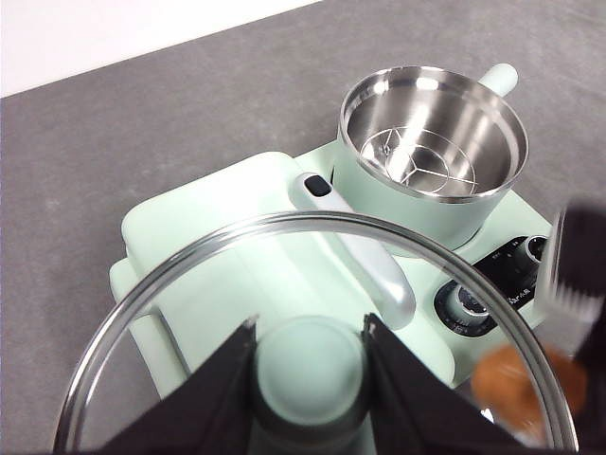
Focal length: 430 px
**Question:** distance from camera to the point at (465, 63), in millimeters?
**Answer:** 642 millimeters.

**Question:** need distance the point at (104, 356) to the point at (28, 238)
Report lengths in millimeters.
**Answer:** 365 millimeters.

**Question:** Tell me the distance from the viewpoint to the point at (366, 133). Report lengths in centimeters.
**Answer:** 39.5 centimeters.

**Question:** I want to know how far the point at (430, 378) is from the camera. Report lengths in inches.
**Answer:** 3.8 inches.

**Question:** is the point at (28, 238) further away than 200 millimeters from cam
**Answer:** Yes.

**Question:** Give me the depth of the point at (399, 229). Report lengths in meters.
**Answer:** 0.165 meters.

